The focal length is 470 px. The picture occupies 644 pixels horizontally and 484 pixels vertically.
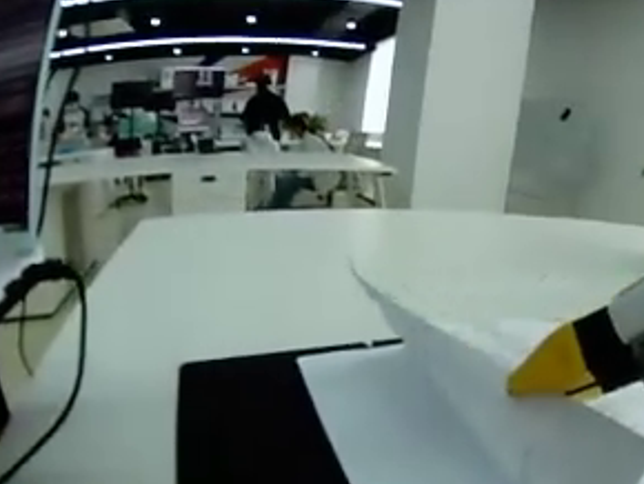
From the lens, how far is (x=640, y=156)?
258.5 centimetres

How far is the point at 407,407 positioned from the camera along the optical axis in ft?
1.119

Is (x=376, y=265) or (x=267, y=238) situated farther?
(x=267, y=238)

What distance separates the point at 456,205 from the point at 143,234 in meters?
2.501

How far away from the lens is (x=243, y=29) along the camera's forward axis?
6585mm

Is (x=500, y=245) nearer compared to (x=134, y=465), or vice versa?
(x=134, y=465)

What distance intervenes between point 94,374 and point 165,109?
5506 mm

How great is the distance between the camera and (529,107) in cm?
360.8

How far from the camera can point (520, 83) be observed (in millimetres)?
2934

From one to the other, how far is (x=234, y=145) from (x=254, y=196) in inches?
44.64

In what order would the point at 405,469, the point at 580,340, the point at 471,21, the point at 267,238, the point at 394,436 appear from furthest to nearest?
the point at 471,21
the point at 267,238
the point at 394,436
the point at 405,469
the point at 580,340

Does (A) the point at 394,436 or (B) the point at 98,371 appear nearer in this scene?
(A) the point at 394,436

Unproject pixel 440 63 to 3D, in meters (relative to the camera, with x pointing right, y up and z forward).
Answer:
(0.680, 1.167, 2.788)

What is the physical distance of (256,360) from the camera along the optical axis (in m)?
0.424

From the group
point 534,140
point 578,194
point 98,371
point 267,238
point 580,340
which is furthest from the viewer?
point 534,140

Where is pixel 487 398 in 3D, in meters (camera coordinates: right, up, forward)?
(0.090, -0.086, 0.236)

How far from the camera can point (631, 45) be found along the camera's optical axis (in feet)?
8.774

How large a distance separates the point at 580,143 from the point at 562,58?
86.6 centimetres

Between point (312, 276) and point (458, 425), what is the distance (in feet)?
1.226

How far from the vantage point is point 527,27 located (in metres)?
2.827

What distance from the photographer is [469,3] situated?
8.902ft

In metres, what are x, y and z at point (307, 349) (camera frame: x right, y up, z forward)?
(-0.015, -0.102, 0.444)

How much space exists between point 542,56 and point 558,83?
15.17 inches
